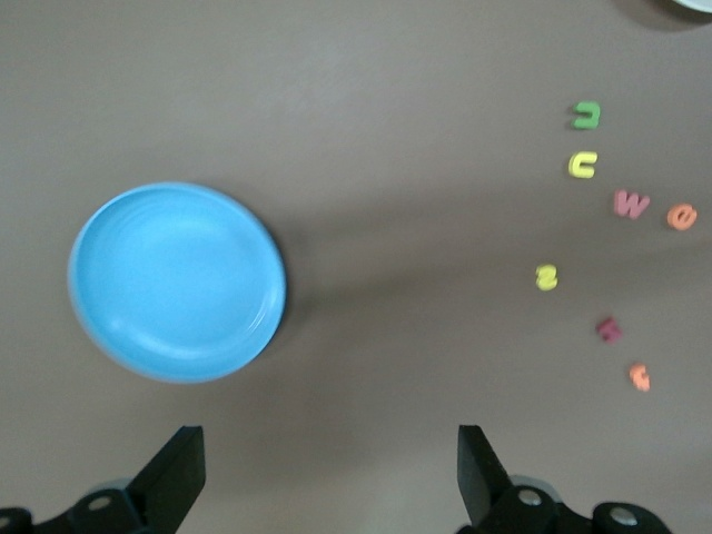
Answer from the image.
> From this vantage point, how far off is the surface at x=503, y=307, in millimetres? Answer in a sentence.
Along the camera's viewing axis, the surface at x=503, y=307 is 469 millimetres out.
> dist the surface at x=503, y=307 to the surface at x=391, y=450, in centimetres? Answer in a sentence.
Measured point to point, the surface at x=503, y=307 and the surface at x=391, y=450 are 21.3 centimetres apart.
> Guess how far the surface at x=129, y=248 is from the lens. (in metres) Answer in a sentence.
In this image, the depth of the surface at x=129, y=248 is roughly 0.410 metres.
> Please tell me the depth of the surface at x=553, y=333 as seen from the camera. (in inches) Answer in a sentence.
The surface at x=553, y=333 is at a depth of 19.0 inches.
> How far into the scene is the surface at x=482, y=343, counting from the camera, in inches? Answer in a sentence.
The distance from the camera to the surface at x=482, y=343 is 18.9 inches.
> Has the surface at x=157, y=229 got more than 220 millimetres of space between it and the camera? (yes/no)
yes
